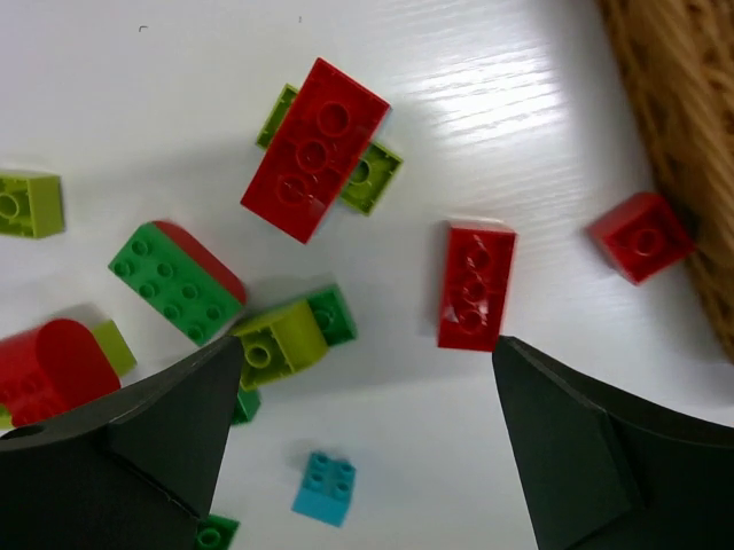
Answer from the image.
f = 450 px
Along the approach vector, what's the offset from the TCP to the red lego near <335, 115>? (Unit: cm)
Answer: 7.8cm
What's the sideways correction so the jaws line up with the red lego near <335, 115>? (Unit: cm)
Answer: 1.2cm to the left
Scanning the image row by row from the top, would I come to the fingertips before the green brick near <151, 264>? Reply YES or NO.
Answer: NO
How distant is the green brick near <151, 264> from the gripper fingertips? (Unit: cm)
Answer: 13.8cm
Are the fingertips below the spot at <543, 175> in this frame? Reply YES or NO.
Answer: YES
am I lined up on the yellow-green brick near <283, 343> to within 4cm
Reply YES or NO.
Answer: NO
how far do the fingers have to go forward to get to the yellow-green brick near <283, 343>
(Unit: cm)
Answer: 4.7cm
